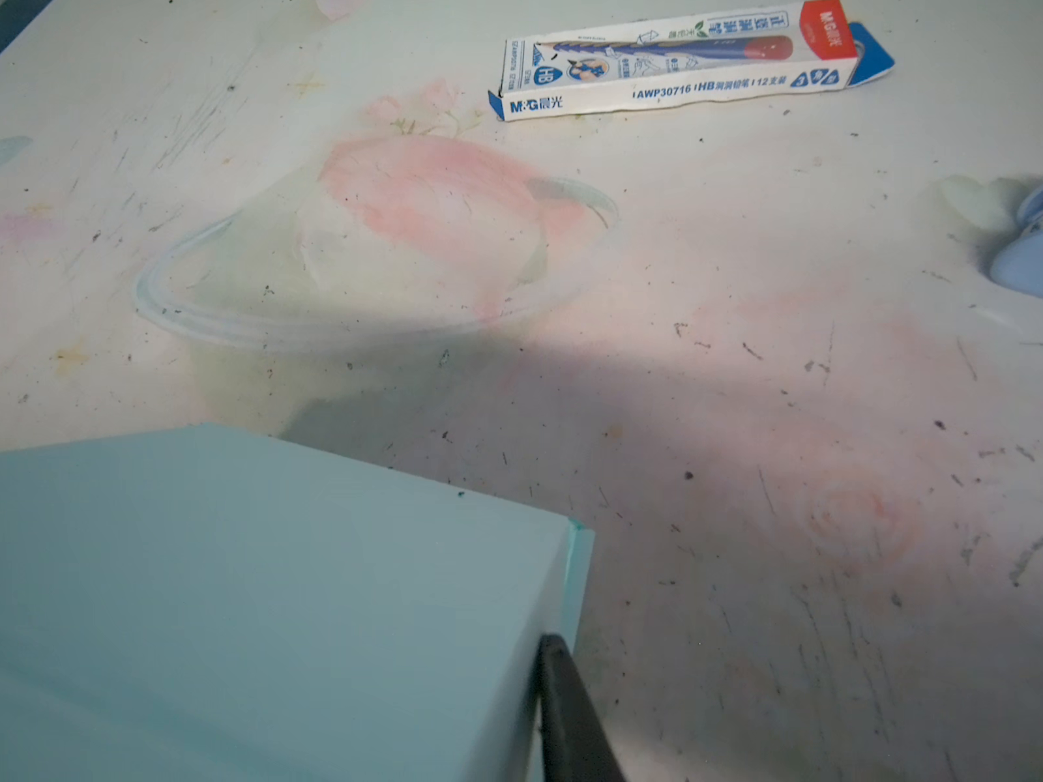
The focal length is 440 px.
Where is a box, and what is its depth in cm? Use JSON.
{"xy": [729, 55], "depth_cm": 23.5}
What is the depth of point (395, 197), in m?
0.26
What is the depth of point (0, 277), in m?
0.28
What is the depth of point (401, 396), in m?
0.21
